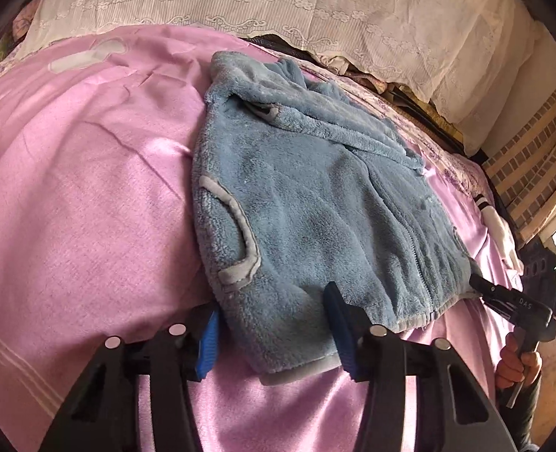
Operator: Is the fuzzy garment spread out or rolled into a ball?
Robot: It is mostly spread out, with its far end bunched or folded over.
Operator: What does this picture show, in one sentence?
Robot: It shows a soft blue-grey piece of clothing on pink fabric, with black grippers close to its edges.
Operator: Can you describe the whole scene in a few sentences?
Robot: A fuzzy blue-grey garment lies on a surface covered in pink fabric, with pale lacy cloth hanging behind it. Black gripper fingers reach in from the bottom edge. At the right, a hand holds another black gripper device near the garment's edge.
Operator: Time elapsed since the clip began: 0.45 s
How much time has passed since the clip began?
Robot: 0.45 seconds have passed.
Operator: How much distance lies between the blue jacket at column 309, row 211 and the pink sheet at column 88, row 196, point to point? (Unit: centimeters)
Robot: 13.9 centimetres
